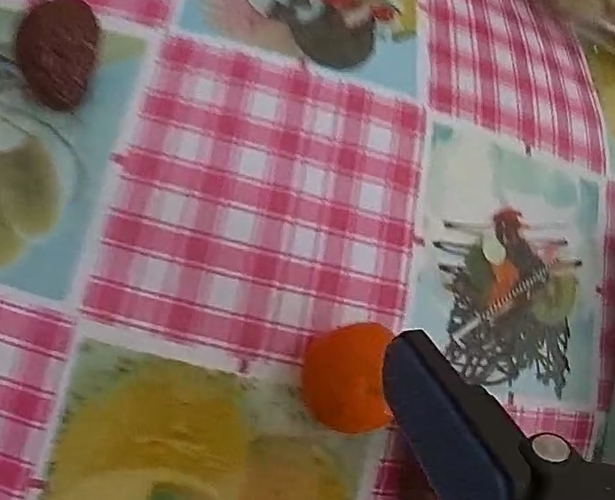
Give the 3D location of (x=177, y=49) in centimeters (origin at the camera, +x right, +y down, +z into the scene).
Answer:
(-5.1, -8.1, 20.6)

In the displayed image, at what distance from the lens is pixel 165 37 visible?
0.674 ft

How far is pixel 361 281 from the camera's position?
21.1 cm

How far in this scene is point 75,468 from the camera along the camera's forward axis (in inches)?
6.28

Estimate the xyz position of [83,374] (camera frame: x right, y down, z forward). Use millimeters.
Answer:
(-72, 43, 168)

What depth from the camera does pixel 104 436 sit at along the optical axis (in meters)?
0.165

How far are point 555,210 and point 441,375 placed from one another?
0.186 m

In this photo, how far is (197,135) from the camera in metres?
0.201

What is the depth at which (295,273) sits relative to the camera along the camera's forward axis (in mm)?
202

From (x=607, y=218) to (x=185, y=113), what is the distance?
8.83 inches

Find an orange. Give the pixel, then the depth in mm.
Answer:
[346,376], 170 mm

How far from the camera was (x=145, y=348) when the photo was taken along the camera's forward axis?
0.581 ft

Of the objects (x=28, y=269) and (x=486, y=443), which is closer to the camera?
(x=486, y=443)

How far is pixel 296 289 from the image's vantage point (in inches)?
7.91

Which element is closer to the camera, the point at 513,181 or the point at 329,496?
the point at 329,496

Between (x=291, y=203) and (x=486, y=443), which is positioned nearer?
(x=486, y=443)

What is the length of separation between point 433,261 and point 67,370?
0.147m

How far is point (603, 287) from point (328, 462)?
0.557ft
